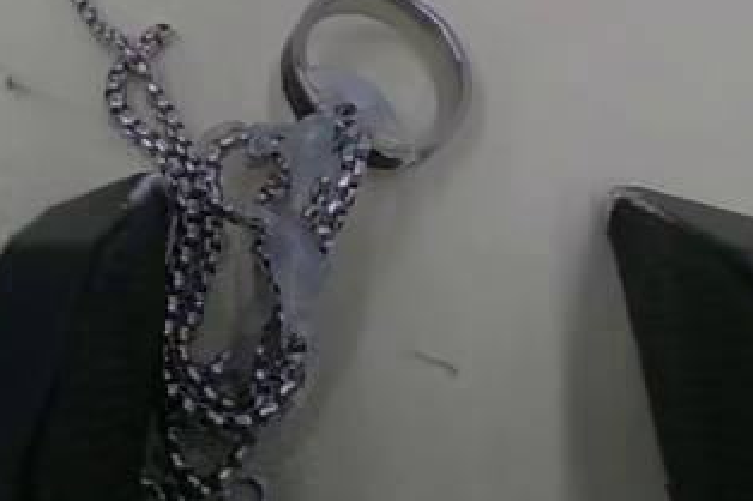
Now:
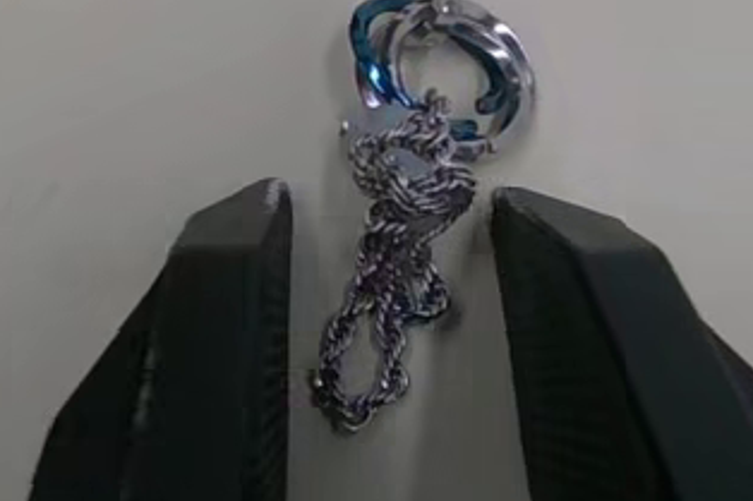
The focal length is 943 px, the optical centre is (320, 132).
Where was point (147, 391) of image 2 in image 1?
on the gripper
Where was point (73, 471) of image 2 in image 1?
on the gripper
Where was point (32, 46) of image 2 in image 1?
out of view
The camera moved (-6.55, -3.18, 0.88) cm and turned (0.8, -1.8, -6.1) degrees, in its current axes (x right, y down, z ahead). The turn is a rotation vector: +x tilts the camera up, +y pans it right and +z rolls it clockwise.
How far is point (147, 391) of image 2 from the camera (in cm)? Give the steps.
Same point in image 1: it moves with the camera, so can't triangulate
Depth ~ 6.6 cm
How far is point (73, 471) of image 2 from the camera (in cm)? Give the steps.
Same point in image 1: it moves with the camera, so can't triangulate
Depth ~ 6.5 cm
